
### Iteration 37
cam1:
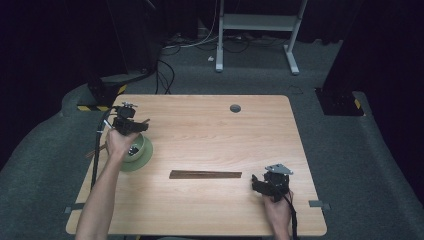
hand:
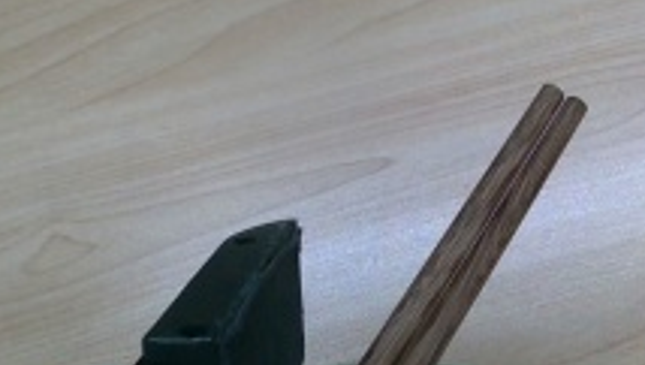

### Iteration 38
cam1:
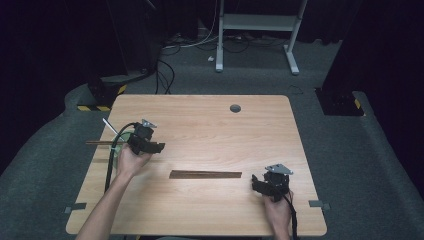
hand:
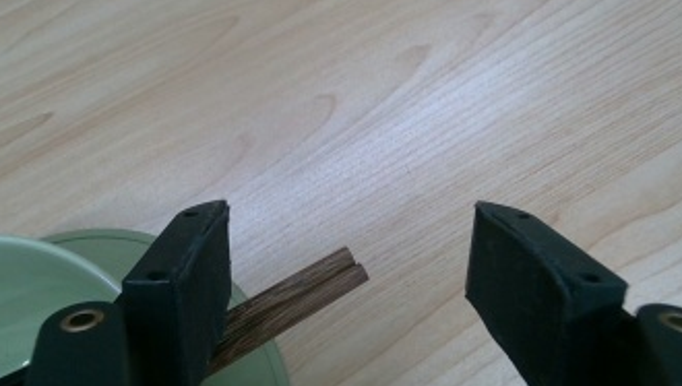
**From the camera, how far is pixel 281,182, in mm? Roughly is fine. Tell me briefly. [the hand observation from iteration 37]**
Looks like 203 mm.

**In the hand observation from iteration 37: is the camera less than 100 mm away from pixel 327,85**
No.

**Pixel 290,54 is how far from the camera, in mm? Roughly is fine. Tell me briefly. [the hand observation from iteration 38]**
Roughly 210 mm from the viewpoint.

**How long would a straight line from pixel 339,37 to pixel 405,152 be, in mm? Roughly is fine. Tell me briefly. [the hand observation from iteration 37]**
Straight line: 48 mm.

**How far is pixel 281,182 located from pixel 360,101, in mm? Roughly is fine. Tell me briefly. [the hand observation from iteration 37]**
About 36 mm, straight-line.

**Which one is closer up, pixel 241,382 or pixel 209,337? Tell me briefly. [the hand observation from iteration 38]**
That's pixel 209,337.

